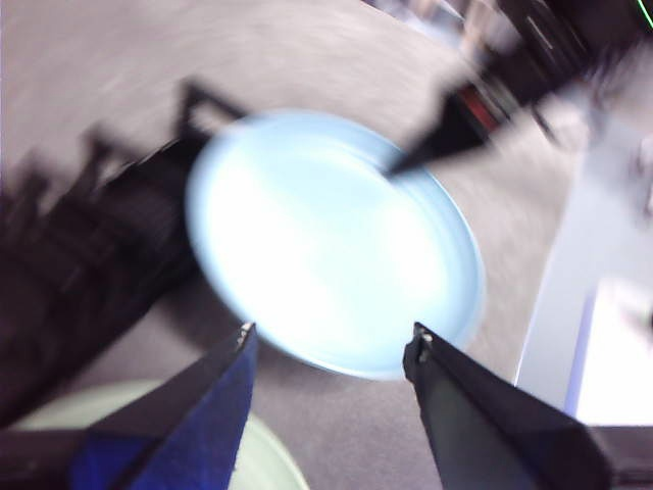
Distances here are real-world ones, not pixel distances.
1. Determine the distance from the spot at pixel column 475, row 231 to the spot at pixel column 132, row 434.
Estimated: 0.469 m.
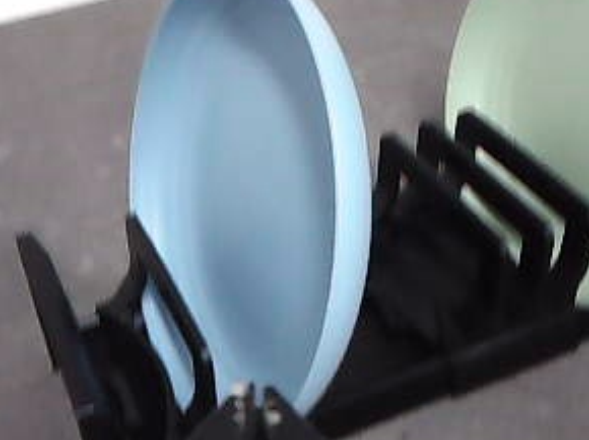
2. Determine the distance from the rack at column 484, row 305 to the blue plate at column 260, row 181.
Estimated: 0.119 m.
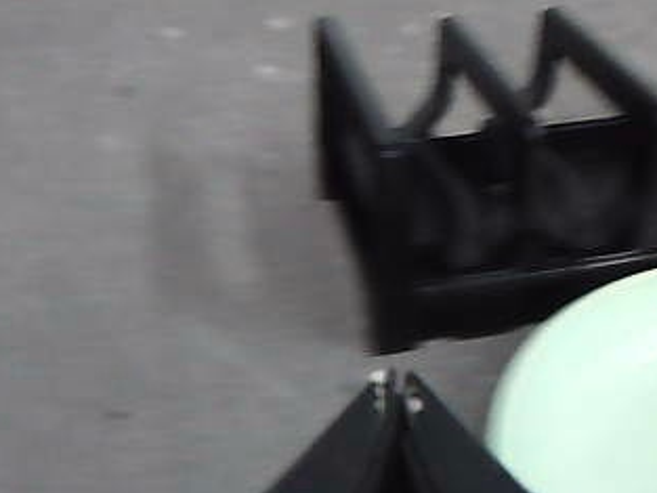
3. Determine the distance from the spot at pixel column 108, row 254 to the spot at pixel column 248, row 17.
Estimated: 0.263 m.
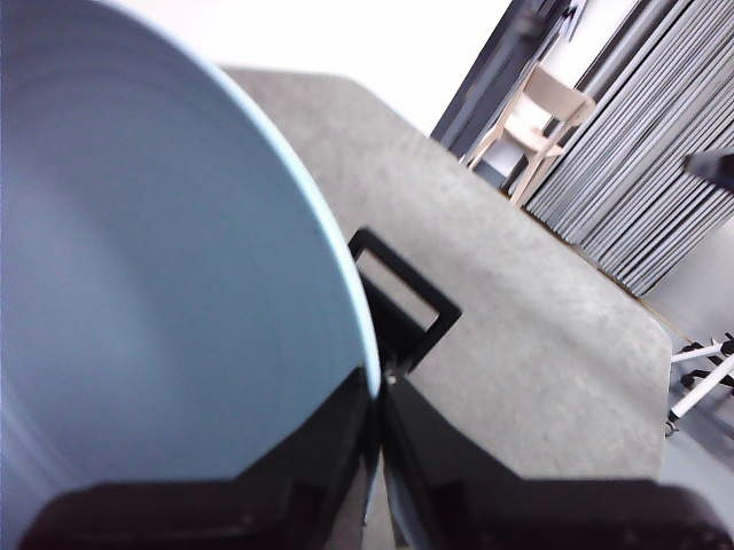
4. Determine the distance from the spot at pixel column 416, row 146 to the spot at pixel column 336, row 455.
Estimated: 0.916 m.
